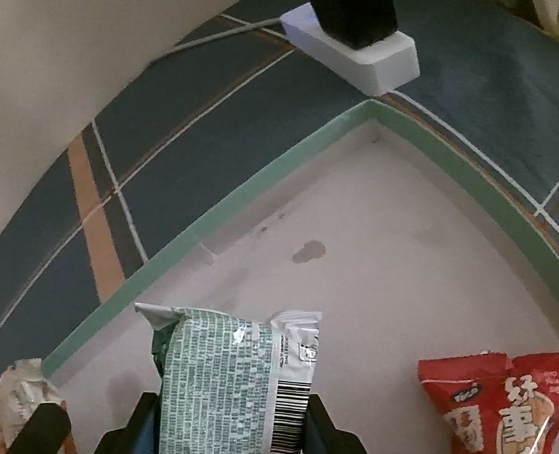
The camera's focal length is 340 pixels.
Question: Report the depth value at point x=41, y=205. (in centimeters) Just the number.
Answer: 32.7

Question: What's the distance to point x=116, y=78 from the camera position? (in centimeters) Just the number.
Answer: 35.3

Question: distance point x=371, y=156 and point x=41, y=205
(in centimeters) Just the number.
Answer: 34.8

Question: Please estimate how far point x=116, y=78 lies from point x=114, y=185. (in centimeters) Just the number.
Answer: 17.5

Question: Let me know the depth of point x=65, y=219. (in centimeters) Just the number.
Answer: 28.5

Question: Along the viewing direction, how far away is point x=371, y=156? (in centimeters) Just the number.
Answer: 19.0

